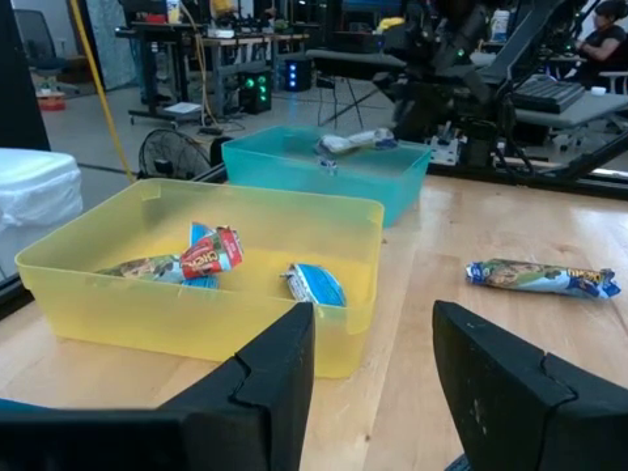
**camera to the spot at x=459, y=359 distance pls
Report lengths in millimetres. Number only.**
86

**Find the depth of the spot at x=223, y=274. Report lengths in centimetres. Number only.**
43.2

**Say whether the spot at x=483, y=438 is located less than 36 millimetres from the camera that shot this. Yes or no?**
No

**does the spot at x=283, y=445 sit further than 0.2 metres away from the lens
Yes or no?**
No

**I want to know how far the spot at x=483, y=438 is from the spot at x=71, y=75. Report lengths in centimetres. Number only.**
624.1

